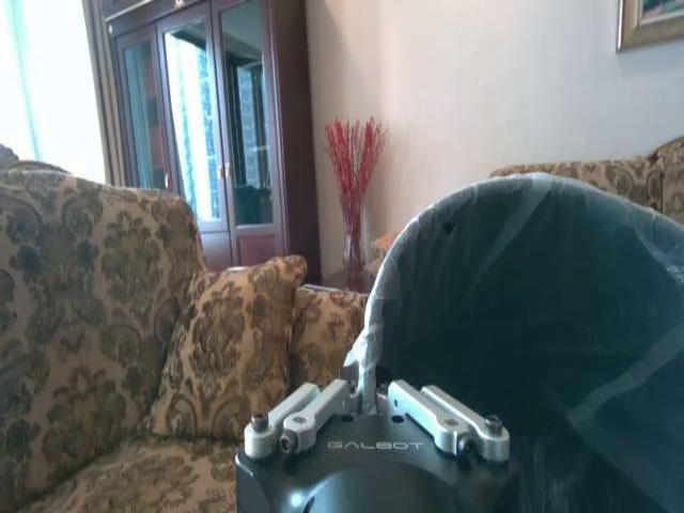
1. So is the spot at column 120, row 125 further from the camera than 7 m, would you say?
Nope
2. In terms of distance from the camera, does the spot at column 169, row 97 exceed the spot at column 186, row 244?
Yep
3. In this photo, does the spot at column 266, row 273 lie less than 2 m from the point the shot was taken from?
Yep
